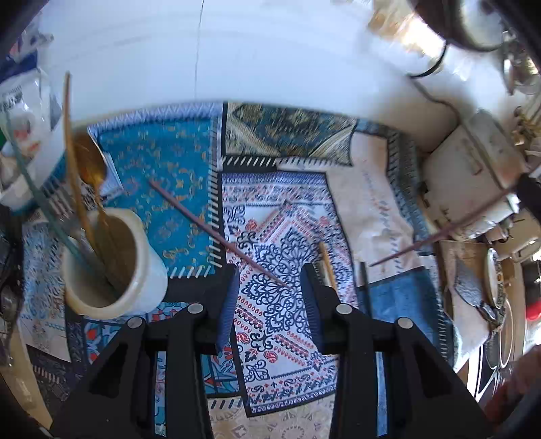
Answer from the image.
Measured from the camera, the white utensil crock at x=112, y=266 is 14.9 cm away.
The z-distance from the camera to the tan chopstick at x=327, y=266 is 25.4 cm.
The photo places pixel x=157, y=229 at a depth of 22.9 cm.
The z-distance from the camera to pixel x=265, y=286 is 23.3 cm.
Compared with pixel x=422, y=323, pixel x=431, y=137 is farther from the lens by 12.6 cm.
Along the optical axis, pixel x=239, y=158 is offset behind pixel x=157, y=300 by 12.8 cm.
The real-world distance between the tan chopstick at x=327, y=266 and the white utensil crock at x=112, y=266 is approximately 24.6 cm.
